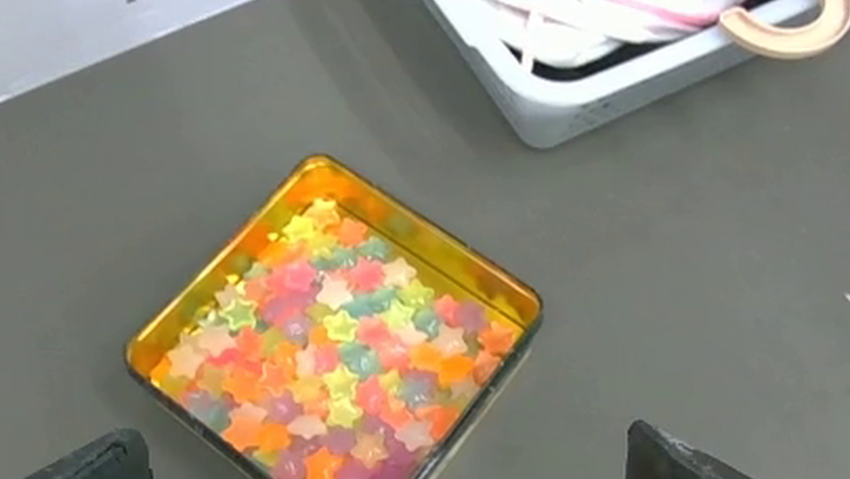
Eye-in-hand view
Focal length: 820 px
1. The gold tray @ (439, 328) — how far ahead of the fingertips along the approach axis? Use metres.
0.24
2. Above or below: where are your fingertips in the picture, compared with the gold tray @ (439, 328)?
below
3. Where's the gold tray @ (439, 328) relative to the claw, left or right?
right
